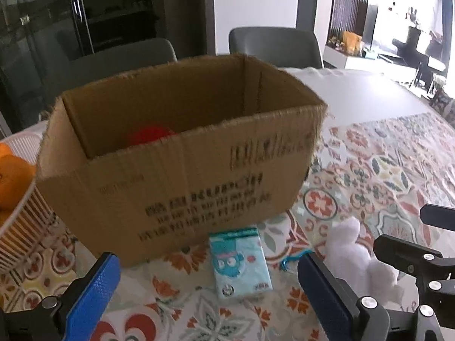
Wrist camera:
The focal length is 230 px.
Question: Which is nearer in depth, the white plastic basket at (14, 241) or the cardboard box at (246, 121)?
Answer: The cardboard box

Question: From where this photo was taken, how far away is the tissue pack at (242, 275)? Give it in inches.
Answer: 7.9 in

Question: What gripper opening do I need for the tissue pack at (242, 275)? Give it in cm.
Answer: 4.9 cm

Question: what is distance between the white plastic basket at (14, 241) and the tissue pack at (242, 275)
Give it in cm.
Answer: 26.6 cm

